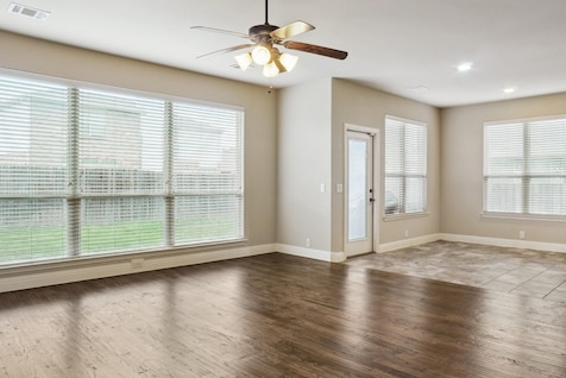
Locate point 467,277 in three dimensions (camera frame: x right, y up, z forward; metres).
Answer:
(2.43, -1.16, 5.11)

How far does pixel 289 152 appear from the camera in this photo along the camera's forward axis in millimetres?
6854

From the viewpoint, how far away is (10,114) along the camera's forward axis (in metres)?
4.62

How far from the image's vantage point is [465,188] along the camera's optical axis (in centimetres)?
818

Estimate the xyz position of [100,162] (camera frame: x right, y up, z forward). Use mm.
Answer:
(-2317, 337, 5261)

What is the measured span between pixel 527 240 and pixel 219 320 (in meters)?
6.34

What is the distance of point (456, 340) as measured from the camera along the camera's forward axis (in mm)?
3052

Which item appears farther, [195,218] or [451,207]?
[451,207]

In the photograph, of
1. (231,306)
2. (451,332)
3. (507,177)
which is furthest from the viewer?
(507,177)

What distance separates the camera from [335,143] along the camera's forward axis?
6.20 m

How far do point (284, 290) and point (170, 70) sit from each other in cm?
352

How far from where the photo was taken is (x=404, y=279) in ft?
16.5

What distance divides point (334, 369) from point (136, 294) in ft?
8.89

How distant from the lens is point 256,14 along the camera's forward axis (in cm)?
394

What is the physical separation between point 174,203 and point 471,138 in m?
6.00

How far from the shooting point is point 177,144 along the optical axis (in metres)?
5.98

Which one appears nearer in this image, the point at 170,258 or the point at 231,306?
the point at 231,306

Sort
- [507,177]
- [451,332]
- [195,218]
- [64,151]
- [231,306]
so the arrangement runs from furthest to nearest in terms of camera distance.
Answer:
[507,177] → [195,218] → [64,151] → [231,306] → [451,332]

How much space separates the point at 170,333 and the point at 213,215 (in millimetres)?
3174

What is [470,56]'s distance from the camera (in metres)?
4.99

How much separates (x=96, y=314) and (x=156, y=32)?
9.71 ft

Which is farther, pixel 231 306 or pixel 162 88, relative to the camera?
pixel 162 88

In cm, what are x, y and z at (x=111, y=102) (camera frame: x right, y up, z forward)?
(-222, 112, 538)
